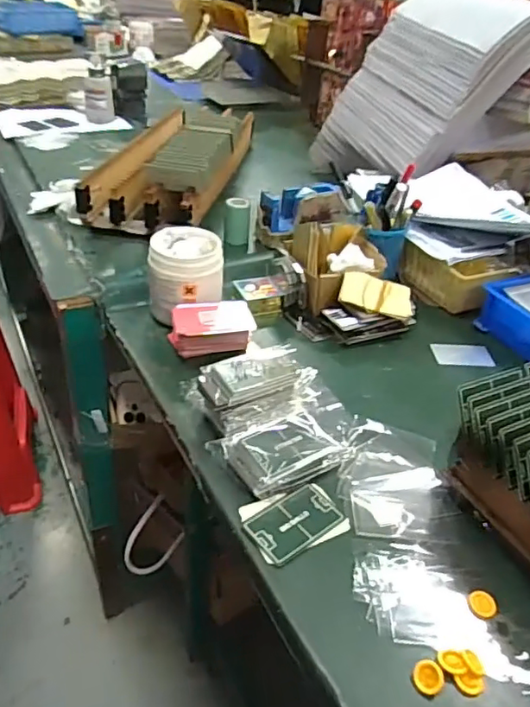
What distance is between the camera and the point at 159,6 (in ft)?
7.481

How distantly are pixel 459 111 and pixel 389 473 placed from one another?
671 millimetres

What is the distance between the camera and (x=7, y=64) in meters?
1.518

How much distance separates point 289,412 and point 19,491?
1038mm

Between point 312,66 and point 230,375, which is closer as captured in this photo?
point 230,375

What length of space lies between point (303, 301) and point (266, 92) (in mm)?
1060

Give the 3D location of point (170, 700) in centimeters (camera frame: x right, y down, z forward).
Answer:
(-17.8, 65.2, 106.5)

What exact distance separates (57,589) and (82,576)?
5.5 centimetres

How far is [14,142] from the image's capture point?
48.73 inches

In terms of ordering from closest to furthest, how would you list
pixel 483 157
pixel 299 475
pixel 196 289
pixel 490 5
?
pixel 299 475 → pixel 196 289 → pixel 490 5 → pixel 483 157

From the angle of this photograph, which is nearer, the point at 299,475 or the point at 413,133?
the point at 299,475

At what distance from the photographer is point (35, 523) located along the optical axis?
1.364m

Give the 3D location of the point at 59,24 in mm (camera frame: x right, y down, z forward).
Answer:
(-755, -1205, 2077)

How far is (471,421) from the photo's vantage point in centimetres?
49.6

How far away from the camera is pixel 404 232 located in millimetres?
816

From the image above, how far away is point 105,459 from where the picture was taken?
0.994 meters

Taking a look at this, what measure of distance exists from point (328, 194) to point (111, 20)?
184.8 cm

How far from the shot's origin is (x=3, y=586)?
121.8cm

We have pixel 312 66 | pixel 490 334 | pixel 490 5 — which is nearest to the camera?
pixel 490 334

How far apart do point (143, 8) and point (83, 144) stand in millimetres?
1426

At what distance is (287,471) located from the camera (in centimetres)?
52.7

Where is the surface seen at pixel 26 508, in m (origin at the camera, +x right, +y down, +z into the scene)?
(-0.584, 0.379, 1.386)

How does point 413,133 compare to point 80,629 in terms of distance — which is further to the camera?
point 80,629
